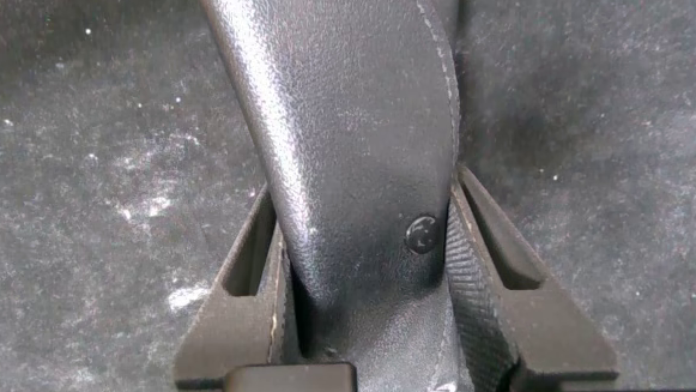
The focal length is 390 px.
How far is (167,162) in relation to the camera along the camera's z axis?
12.1cm

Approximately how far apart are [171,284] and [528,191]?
126 millimetres

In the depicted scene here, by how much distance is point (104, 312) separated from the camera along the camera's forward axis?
13.7 cm

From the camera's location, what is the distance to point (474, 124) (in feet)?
0.397

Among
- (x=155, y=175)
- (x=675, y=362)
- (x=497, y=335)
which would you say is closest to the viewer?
(x=497, y=335)

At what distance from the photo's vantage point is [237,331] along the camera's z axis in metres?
0.096

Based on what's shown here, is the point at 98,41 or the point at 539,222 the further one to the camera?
the point at 539,222

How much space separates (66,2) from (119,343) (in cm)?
11.5

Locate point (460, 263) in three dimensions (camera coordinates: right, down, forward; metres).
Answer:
(0.036, 0.021, 0.126)

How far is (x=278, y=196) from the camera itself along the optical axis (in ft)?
0.394

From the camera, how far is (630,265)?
5.49 inches

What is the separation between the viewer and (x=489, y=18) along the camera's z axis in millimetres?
111

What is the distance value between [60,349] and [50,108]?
9.0cm

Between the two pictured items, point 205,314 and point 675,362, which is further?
point 675,362

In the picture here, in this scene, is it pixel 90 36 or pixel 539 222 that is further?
pixel 539 222

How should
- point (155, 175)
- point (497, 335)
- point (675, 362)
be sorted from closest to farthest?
point (497, 335)
point (155, 175)
point (675, 362)

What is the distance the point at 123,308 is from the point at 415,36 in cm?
13.4

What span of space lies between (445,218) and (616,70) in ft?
0.223

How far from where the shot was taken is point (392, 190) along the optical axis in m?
0.123

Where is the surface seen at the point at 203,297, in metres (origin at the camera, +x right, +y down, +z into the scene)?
(-0.052, 0.036, 0.136)

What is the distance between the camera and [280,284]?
11.1 cm

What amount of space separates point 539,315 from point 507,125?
57 millimetres

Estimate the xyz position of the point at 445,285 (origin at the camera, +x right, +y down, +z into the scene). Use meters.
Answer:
(0.035, 0.033, 0.143)
